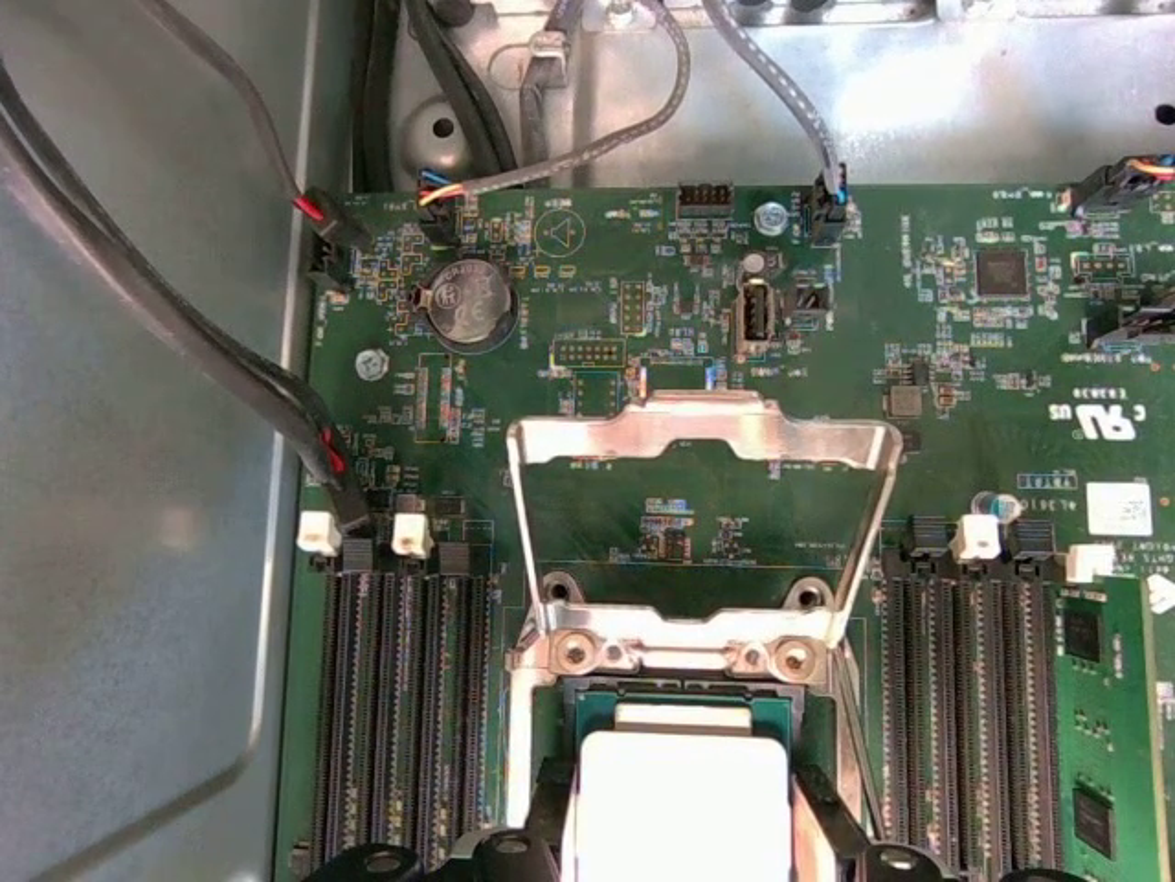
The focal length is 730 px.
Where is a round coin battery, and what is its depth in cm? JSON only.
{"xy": [474, 305], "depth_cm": 16.9}
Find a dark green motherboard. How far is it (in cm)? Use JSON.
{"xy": [955, 368], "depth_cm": 16.4}
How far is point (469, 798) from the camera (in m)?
0.159
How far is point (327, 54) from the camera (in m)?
0.187
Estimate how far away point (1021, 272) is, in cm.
16.5
